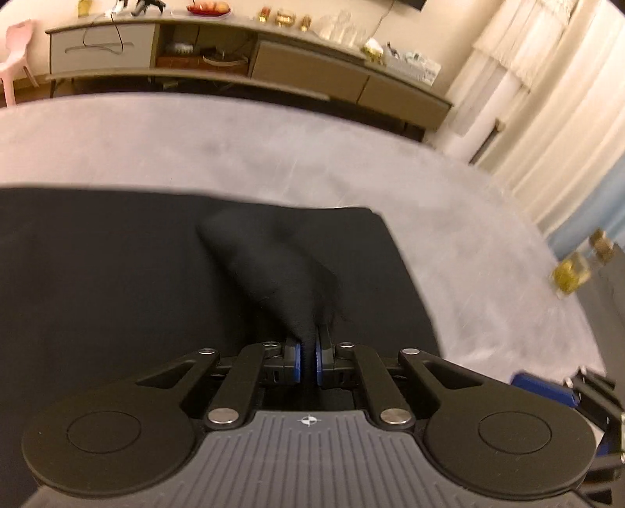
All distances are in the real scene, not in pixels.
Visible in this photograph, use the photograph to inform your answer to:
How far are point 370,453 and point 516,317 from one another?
1.205 feet

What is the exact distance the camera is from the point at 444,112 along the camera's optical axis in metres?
1.413

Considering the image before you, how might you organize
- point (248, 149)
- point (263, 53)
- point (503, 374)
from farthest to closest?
point (263, 53) → point (248, 149) → point (503, 374)

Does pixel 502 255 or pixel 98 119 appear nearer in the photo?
pixel 98 119

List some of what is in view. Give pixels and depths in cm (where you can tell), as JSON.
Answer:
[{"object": "long sideboard", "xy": [234, 50], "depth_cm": 119.2}, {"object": "black garment", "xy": [116, 274]}, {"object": "grey marble table", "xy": [273, 156], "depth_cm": 32.5}]

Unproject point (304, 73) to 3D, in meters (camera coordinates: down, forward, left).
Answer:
(-0.900, 1.178, 0.015)

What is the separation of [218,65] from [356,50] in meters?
0.709

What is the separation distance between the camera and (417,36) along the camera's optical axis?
1.271 meters

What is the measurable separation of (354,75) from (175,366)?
150.4cm

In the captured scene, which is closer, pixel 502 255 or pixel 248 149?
pixel 248 149

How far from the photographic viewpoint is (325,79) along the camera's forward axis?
1.218m

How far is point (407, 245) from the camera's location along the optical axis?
1.005ft

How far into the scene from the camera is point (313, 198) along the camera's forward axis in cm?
30.1

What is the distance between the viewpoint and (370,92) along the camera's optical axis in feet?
4.258

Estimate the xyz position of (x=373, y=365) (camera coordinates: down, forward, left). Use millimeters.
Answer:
(31, 83, -20)

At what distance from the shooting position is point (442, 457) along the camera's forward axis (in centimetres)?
4.4

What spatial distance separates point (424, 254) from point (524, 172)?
65.54 inches

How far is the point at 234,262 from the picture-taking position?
6.69 inches
